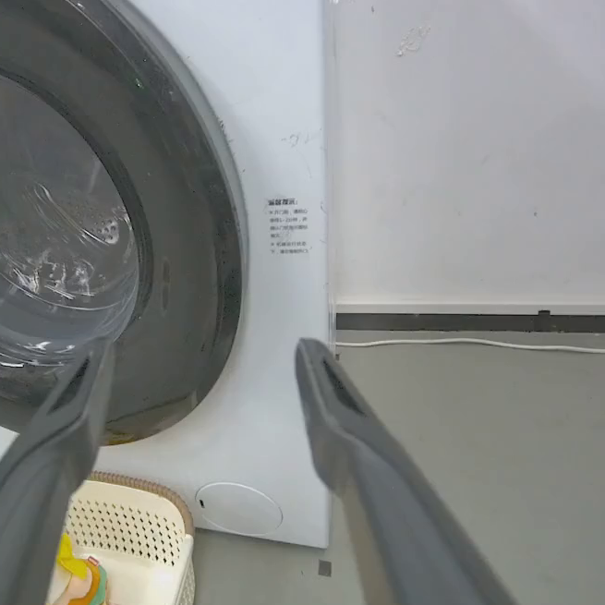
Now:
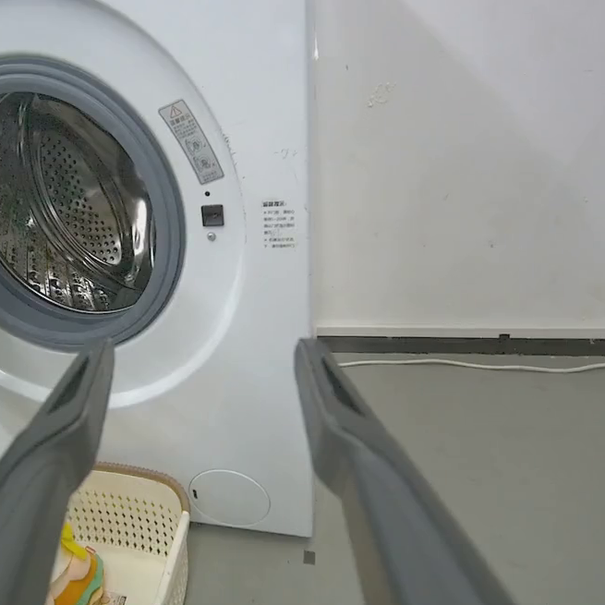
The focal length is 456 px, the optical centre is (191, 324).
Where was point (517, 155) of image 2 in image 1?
[572, 109]
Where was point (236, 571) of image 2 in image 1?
[247, 581]
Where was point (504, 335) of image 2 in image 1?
[544, 312]
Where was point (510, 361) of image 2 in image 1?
[550, 340]
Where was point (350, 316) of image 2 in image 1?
[373, 292]
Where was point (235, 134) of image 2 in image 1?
[231, 116]
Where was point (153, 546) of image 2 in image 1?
[159, 555]
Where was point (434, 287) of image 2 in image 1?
[468, 260]
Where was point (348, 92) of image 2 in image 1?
[374, 39]
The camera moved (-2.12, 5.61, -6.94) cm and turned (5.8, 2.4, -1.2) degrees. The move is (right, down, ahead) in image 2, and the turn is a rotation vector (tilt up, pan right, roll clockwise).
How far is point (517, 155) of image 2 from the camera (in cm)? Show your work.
Same point in image 1: (572, 109)
Lens distortion: too large to triangulate
Depth: about 81.0 cm
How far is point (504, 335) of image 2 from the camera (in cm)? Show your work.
Same point in image 1: (544, 312)
Lens distortion: too large to triangulate
Depth: about 96.0 cm
